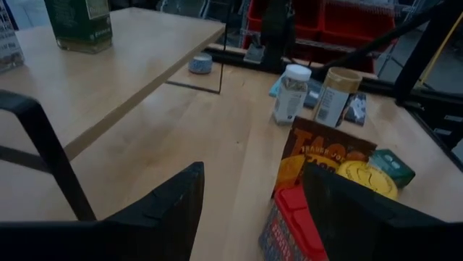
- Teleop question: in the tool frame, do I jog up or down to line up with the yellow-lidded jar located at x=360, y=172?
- Down.
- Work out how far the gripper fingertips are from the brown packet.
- Approx. 15.1 cm.
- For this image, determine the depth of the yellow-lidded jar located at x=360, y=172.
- Approx. 20.2 cm.
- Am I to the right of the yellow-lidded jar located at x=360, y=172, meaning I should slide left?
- No.
